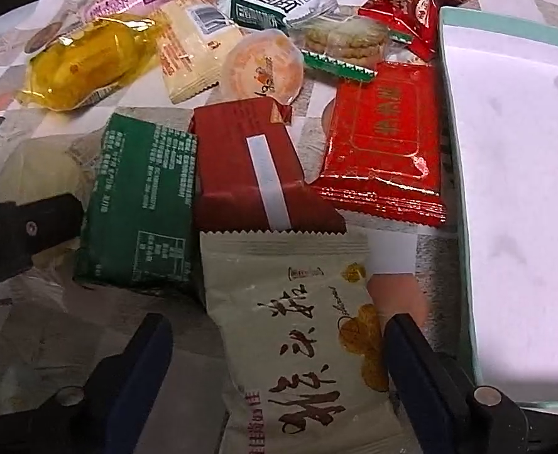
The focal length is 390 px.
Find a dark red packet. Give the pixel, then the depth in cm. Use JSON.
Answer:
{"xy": [248, 169], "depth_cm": 15.2}

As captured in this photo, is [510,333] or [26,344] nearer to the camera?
[510,333]

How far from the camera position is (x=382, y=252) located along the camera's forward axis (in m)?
0.154

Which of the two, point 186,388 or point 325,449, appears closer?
point 325,449

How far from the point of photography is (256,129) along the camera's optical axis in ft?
0.546

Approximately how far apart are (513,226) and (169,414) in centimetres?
16.2

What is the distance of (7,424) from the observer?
59mm

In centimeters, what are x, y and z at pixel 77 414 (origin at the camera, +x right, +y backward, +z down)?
(-4.0, -6.4, 3.8)

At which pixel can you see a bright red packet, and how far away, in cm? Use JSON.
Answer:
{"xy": [384, 145], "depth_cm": 16.8}

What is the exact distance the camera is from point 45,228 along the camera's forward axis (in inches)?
4.40

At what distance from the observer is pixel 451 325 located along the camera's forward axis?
135 millimetres

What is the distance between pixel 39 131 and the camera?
226mm

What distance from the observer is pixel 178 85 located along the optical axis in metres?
0.213

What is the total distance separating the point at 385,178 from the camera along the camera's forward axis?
158mm

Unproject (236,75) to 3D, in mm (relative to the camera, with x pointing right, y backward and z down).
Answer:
(-21, -185, -76)

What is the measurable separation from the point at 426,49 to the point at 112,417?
25.0 cm

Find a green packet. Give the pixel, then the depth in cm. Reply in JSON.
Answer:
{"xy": [141, 202], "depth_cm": 14.1}

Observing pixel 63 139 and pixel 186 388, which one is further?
pixel 63 139

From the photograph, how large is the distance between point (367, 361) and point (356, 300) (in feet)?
0.073

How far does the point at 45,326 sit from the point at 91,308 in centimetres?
2.7
